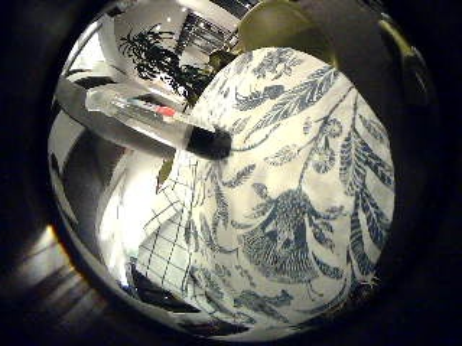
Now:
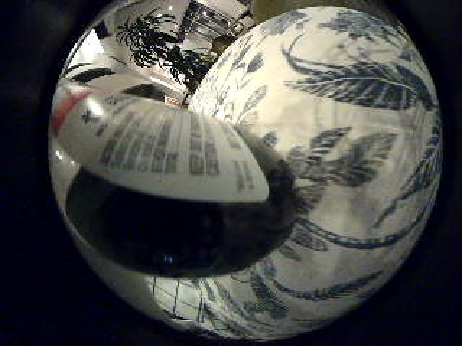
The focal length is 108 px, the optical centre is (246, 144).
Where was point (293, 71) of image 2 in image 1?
[235, 99]
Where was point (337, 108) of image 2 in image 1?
[239, 112]
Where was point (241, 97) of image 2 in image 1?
[219, 111]
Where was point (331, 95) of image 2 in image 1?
[240, 108]
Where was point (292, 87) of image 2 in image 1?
[233, 107]
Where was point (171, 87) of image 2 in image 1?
[171, 98]
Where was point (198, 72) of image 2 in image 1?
[196, 87]
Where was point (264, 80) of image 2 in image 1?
[227, 103]
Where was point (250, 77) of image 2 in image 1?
[223, 101]
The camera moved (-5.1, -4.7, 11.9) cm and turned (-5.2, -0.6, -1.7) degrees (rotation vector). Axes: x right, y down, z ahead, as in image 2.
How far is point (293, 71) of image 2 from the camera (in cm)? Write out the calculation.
In image 1: (235, 99)
Lens distortion: too large to triangulate
Depth by eye: about 6.7 cm
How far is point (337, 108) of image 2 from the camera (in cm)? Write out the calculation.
In image 1: (239, 112)
Lens distortion: too large to triangulate
Depth by eye: about 4.2 cm
